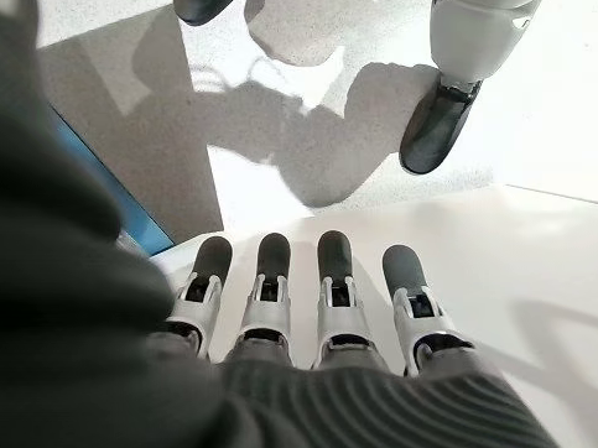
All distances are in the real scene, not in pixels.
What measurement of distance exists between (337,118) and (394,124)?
8.0cm

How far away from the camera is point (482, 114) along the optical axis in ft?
1.77

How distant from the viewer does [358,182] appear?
1.915ft

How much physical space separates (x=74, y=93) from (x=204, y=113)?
197 mm

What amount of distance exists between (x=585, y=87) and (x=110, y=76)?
635 millimetres

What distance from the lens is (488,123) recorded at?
1.782 feet

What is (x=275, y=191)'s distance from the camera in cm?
59.5

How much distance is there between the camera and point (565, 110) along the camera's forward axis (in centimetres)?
53.2

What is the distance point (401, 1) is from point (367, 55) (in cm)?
7.2

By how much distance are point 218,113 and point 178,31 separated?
117 millimetres

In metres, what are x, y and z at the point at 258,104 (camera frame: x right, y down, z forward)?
(-0.061, -0.176, 0.569)

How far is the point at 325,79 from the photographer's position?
55.5 centimetres

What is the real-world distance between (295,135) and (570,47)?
354mm

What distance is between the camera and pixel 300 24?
20.98 inches

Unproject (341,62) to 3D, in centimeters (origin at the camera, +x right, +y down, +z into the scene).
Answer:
(5.7, -22.3, 54.7)

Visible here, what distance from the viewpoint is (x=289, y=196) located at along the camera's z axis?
1.957 ft

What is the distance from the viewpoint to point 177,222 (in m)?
0.63

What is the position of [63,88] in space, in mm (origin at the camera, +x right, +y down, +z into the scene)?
(-351, -202, 573)
